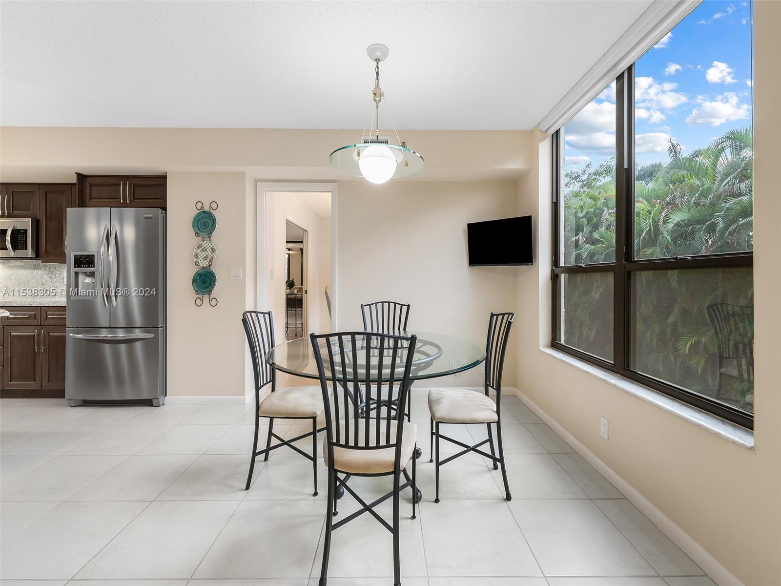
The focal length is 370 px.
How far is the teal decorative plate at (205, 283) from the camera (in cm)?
364.5
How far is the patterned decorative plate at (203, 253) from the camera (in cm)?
364.1
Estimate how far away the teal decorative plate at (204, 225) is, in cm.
363.7
